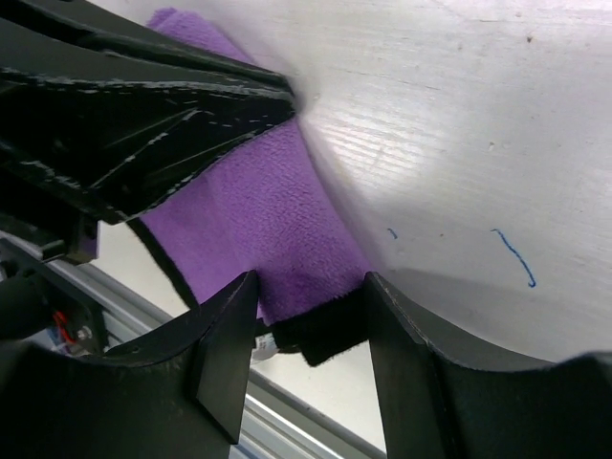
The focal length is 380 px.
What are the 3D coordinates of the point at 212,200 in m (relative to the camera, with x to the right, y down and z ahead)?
(-0.048, -0.017, 0.178)

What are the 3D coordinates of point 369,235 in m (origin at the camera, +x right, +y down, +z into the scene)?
(0.023, 0.000, 0.157)

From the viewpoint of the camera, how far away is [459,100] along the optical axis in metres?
0.119

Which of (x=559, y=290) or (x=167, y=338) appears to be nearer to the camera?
(x=167, y=338)

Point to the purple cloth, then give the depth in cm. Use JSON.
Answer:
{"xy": [258, 209], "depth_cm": 16.0}

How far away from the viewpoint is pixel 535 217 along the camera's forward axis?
0.119 metres

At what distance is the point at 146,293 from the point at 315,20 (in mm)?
236

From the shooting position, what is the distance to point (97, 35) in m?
0.113

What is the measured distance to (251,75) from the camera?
0.446 ft

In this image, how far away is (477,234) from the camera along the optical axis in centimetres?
13.1

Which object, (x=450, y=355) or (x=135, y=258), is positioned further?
(x=135, y=258)

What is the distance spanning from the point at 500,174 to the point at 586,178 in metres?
0.023

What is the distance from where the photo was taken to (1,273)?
44.0 centimetres

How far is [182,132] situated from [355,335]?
106mm

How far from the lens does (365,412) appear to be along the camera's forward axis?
0.653 ft

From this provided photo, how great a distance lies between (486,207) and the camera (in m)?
0.126

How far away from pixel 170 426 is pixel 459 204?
110 mm

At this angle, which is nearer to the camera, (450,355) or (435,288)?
(450,355)
